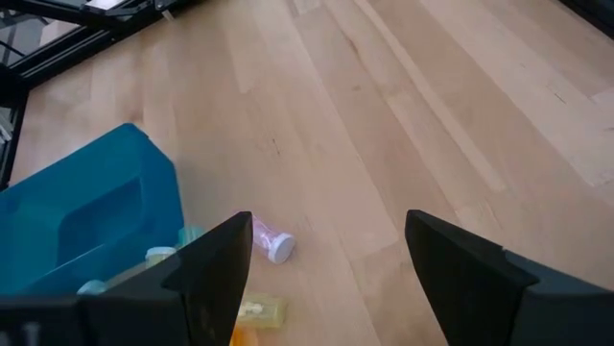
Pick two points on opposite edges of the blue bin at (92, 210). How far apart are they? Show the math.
True span ~ 13.7 cm
Opposite edges: (53, 164), (111, 277)
Apparent span = sqrt((111 - 53)**2 + (277 - 164)**2) = 127 px
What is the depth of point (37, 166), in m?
0.450
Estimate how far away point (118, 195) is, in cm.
37.0
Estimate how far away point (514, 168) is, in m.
0.251
